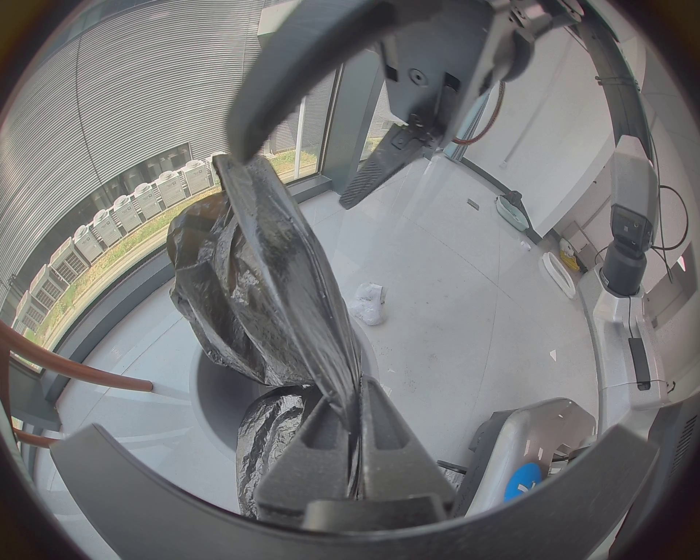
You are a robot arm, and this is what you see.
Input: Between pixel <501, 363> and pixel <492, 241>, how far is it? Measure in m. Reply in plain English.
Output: It's about 0.82m.
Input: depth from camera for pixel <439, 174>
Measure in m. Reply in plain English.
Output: Looks like 1.50m.
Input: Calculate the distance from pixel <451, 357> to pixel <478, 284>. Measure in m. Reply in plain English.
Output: They're about 0.41m apart.
